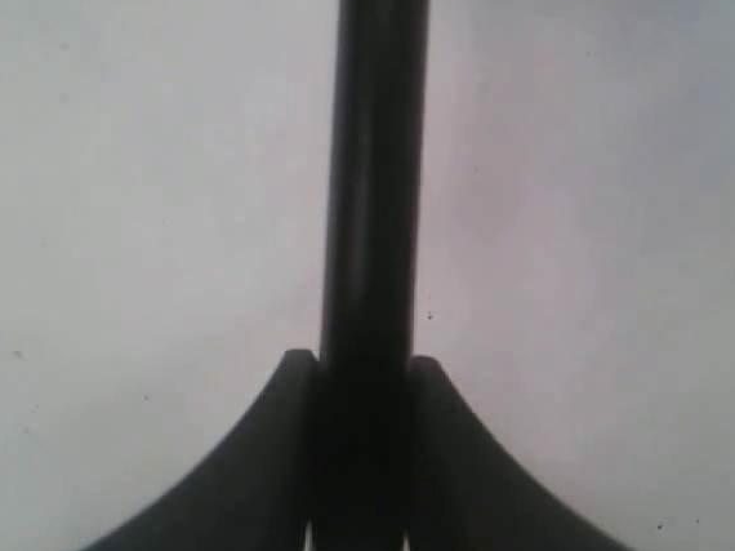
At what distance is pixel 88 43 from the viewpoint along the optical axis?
0.406ft

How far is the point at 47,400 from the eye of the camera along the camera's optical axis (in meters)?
0.17

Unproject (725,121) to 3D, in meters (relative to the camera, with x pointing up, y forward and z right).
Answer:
(0.040, 0.168, 0.094)

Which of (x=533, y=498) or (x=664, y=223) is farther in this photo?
(x=664, y=223)

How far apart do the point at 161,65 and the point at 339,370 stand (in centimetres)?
7.3

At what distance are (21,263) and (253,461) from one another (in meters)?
0.09

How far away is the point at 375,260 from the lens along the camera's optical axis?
0.10 meters

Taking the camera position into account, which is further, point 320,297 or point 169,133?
point 320,297

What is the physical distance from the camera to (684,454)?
251 mm

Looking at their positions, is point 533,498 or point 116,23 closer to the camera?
point 533,498

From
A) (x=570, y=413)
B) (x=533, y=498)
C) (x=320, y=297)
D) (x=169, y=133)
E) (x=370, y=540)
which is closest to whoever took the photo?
(x=533, y=498)

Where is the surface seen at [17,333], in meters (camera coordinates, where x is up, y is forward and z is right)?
(-0.014, 0.155, -0.084)

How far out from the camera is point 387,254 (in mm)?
103

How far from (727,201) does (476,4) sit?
3.95 inches

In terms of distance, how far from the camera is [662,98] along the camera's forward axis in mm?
160

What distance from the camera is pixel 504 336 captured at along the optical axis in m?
0.19

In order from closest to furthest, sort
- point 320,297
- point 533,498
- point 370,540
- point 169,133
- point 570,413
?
1. point 533,498
2. point 370,540
3. point 169,133
4. point 320,297
5. point 570,413

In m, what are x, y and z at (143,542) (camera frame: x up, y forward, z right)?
(-0.027, 0.066, -0.023)

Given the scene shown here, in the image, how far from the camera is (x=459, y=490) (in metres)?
0.08

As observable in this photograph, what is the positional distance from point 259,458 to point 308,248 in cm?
8.2

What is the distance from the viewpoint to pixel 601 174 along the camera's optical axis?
0.17m

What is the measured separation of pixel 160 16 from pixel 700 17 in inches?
4.80
